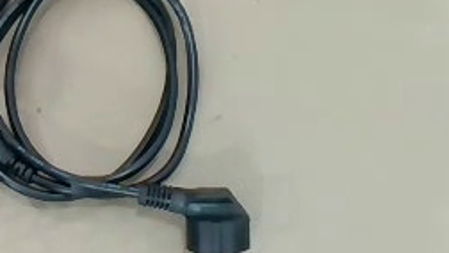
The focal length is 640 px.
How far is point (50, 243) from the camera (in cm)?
38.8
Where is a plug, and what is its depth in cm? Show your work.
Location: (216, 232)
Edges: (185, 231), (229, 190)
Size in pixels = √((229 − 185)² + (231 − 190)²) = 60 px
Real size ≈ 3.4 cm
Distance = focal length × real size / size in pixels = 640 × 3.4 / 60 = 36.3 cm
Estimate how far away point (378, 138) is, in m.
0.406
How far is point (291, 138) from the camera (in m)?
0.406
